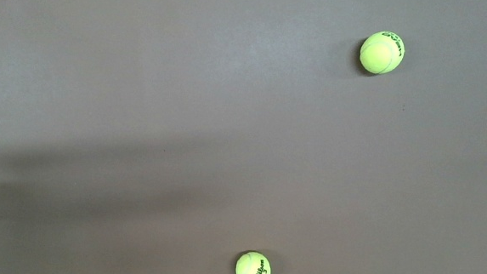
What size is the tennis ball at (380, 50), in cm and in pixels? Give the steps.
True size: about 6.6 cm
Endpoints: (368, 38), (396, 67)
Apparent size = sqrt((396 - 368)^2 + (67 - 38)^2) = 40 px
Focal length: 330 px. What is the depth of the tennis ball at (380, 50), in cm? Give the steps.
Depth = focal length * true size / apparent size = 330 * 6.6 / 40 = 54.5 cm
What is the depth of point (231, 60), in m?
0.586
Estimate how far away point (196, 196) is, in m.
0.647
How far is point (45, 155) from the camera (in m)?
0.634
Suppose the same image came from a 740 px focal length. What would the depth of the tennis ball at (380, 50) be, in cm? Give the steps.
Depth = focal length * true size / apparent size = 740 * 6.6 / 40 = 122.1 cm
